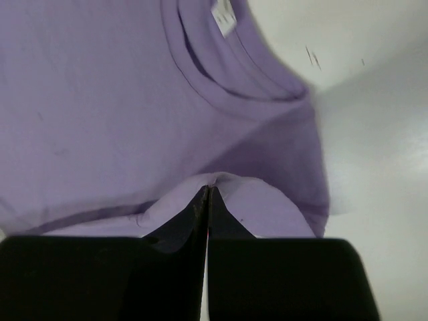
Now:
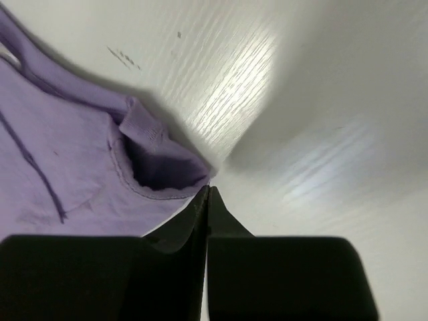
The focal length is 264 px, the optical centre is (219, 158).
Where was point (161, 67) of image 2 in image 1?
[336, 74]
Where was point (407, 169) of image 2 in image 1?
out of view
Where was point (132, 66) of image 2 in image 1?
[316, 66]
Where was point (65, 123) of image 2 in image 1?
[234, 79]
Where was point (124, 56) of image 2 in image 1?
[315, 58]
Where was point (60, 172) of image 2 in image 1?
[192, 111]
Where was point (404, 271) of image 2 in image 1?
[410, 250]
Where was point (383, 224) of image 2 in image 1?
[415, 215]
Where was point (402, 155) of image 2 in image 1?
out of view
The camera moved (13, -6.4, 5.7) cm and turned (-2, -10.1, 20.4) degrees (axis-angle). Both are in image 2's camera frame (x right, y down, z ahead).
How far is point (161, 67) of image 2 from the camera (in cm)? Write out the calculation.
Same point in image 1: (336, 74)
Lens distortion: small
Without the rotation = (336, 74) rotated by (2, 10.1, -20.4) degrees = (354, 8)
Parallax in x = 354 − 161 = 193 px
Pixels from centre = 354 − 219 = 135 px
Depth = (focal length × move right − pixels from centre × move ahead) ÷ parallax = (264 × 13 − 135 × 5.7) ÷ 193 = (3432 − 769.5) ÷ 193 = 2662.5 ÷ 193 = 13.8 cm
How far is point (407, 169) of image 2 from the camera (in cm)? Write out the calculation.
Same point in image 1: out of view, so can't triangulate
Depth ≈ 12.2 cm
